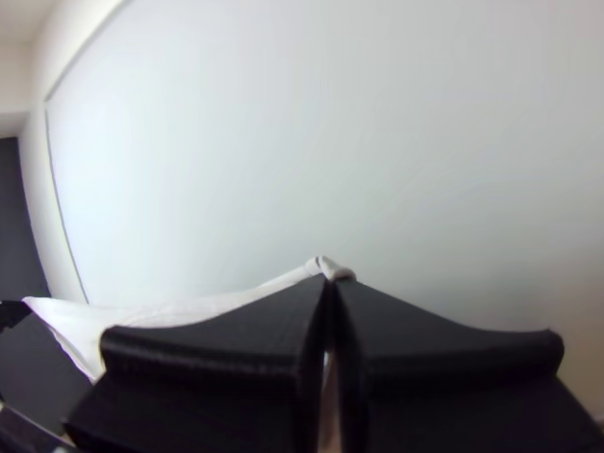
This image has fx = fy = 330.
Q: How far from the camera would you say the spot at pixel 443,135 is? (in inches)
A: 15.1 in
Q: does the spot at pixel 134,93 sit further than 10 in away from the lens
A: yes
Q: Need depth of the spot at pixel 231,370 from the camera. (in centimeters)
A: 3.9 cm
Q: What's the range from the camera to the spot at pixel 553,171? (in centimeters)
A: 33.1 cm
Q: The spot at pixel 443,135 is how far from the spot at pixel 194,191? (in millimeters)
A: 432 mm
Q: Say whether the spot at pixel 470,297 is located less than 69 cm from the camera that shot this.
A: yes
